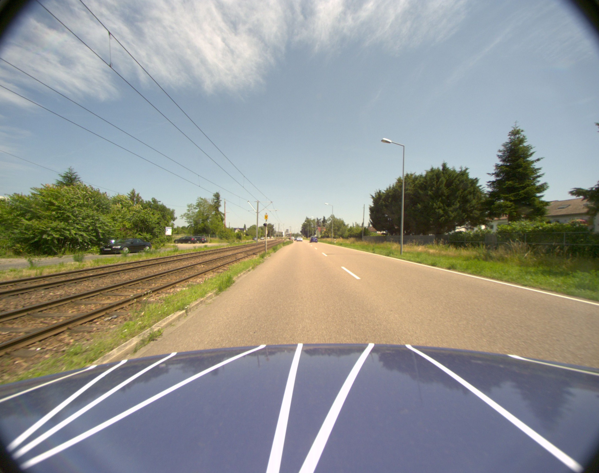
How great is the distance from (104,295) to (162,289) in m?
1.41

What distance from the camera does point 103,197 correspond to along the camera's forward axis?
19048 mm

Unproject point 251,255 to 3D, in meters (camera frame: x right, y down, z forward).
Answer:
(-4.46, 1.45, 18.91)

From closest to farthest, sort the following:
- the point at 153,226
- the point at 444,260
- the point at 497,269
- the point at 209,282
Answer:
1. the point at 209,282
2. the point at 497,269
3. the point at 444,260
4. the point at 153,226

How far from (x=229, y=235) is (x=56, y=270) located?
4637 cm

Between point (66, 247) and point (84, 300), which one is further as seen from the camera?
point (66, 247)

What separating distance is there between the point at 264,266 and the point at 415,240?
91.9 feet

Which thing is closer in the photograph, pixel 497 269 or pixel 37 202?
pixel 497 269

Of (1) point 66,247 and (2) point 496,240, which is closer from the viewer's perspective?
(1) point 66,247

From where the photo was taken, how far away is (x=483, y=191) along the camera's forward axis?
26066 mm

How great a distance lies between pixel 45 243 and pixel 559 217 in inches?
2625

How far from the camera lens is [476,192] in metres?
24.3

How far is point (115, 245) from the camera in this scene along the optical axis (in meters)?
17.3

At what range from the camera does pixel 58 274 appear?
337 inches

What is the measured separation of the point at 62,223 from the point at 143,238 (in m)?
8.87

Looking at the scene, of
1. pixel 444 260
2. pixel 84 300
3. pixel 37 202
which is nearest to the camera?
pixel 84 300

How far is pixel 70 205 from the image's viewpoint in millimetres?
15153

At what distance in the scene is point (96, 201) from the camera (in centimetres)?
1838

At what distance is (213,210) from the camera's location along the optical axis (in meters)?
69.3

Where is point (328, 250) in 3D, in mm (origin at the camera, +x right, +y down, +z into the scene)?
(3136, 1367, 23637)

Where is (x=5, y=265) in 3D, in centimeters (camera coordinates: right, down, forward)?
(-1632, 149, 1162)

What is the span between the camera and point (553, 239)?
1457 centimetres

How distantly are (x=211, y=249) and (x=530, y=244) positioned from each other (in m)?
28.8
